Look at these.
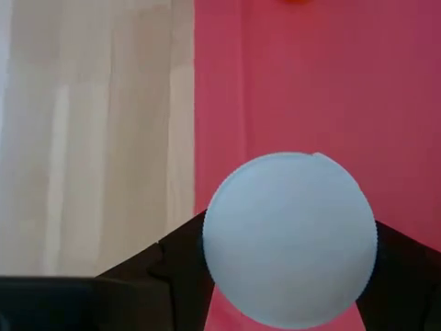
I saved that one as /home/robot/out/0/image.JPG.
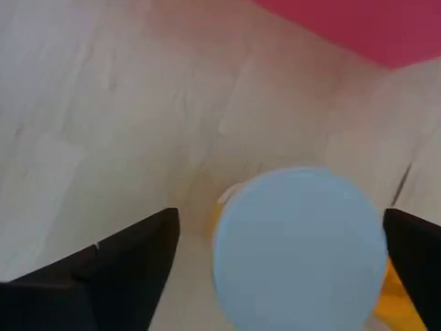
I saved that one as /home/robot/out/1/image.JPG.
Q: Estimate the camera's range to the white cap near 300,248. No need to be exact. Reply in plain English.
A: The white cap near 300,248 sits about 66mm away.
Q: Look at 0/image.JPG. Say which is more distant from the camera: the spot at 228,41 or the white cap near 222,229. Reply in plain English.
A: The spot at 228,41 is further away.
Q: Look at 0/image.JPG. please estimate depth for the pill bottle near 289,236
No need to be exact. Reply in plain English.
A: It's about 77mm away.
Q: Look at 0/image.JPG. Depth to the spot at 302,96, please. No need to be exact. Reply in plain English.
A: Roughly 185mm.
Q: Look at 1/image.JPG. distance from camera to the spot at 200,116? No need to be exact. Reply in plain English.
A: 133mm.
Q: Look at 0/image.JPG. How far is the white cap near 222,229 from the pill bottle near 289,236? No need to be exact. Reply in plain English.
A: Roughly 18mm.
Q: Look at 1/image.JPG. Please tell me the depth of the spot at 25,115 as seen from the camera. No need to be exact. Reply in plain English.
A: It's roughly 123mm from the lens.
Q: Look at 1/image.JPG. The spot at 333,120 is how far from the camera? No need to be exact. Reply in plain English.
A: It's roughly 141mm from the lens.
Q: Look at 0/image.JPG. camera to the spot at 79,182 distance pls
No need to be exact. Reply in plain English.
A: It's roughly 216mm from the lens.
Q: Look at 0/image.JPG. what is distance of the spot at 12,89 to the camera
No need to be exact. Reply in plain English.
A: About 243mm.
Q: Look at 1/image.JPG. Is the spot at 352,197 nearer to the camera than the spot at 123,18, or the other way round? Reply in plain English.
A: That would be the spot at 352,197.
